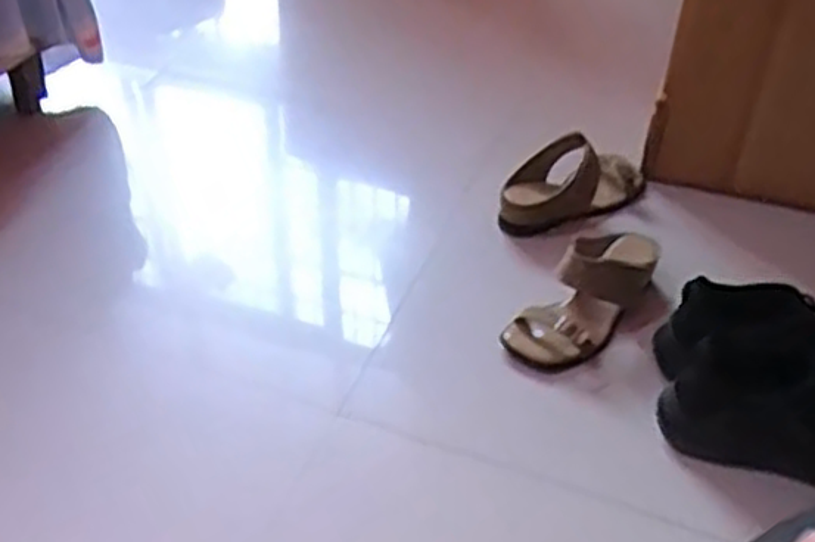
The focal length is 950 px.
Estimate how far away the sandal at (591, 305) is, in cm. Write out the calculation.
Opposite edges: (637, 233), (531, 367)
Physical size ≈ 20.0 cm
Size in the image = √((637 - 531)² + (367 - 233)²) = 171 px
Distance from the camera = focal length · physical size / size in the image = 950 · 20.0 / 171 = 111.1 cm
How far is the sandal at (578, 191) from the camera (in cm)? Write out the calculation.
Opposite edges: (497, 223), (645, 179)
Physical size ≈ 20.5 cm
Size in the image = √((645 - 497)² + (223 - 179)²) = 154 px
Distance from the camera = focal length · physical size / size in the image = 950 · 20.5 / 154 = 126.5 cm
